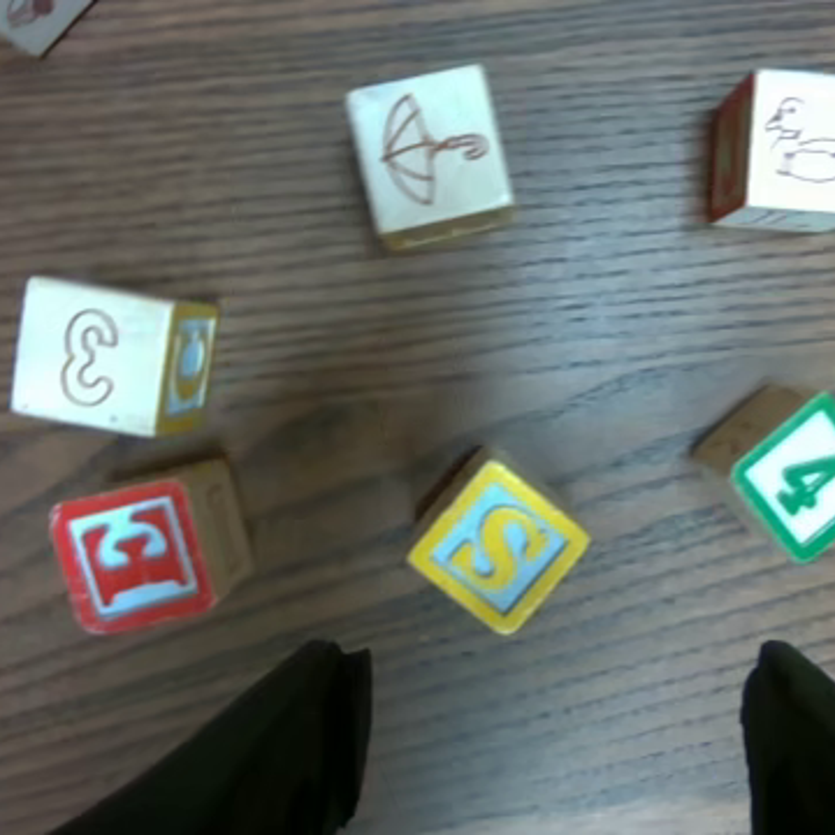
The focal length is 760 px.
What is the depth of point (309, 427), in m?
0.192
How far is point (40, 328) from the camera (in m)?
0.156
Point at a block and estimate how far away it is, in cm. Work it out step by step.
Location: (430, 154)
Opposite edges: (363, 173), (500, 141)
Apparent span = sqrt((500 - 363)**2 + (173 - 141)**2) = 141 px
True span ~ 3.0 cm
Depth = focal length * true span / apparent span = 760 * 3.0 / 141 = 16.2 cm
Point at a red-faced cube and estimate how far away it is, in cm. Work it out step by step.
Location: (147, 536)
Opposite edges: (134, 482), (173, 618)
Apparent span = sqrt((173 - 134)**2 + (618 - 482)**2) = 141 px
True span ~ 3.1 cm
Depth = focal length * true span / apparent span = 760 * 3.1 / 141 = 16.7 cm
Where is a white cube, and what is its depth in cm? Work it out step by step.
Location: (117, 346)
Opposite edges: (102, 426), (124, 294)
Apparent span = sqrt((124 - 102)**2 + (426 - 294)**2) = 134 px
True span ~ 2.9 cm
Depth = focal length * true span / apparent span = 760 * 2.9 / 134 = 16.4 cm
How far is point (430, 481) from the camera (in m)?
0.196
